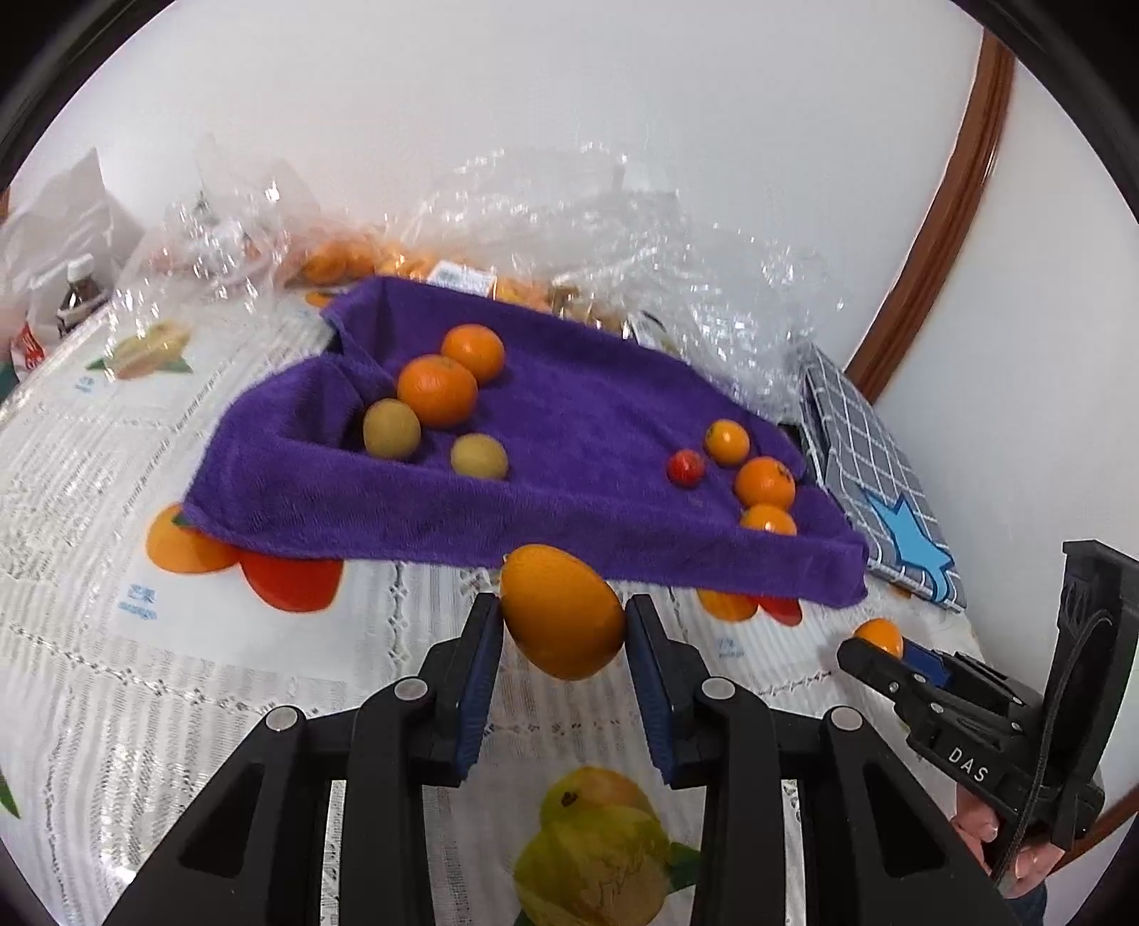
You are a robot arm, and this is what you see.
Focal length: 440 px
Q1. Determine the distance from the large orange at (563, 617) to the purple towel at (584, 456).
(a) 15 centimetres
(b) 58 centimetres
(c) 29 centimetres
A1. (a)

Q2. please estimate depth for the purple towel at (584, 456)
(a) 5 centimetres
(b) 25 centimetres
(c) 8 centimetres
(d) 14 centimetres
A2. (b)

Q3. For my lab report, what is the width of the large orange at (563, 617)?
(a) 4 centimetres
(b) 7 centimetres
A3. (a)

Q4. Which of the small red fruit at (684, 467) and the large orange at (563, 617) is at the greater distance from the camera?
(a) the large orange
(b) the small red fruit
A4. (b)

